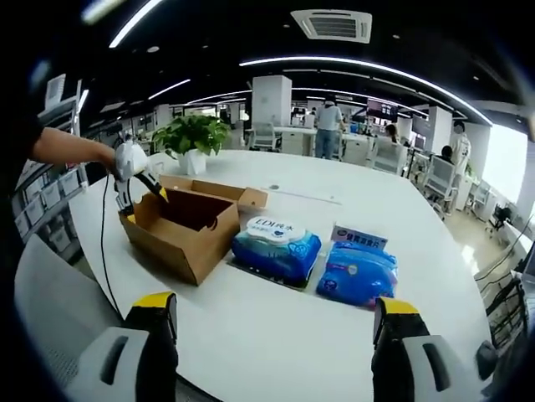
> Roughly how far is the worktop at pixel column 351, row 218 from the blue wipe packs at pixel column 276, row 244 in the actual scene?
0.286 metres
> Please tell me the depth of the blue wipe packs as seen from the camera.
0.280 metres
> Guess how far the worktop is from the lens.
0.468 metres
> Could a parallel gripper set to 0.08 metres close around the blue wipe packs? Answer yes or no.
no
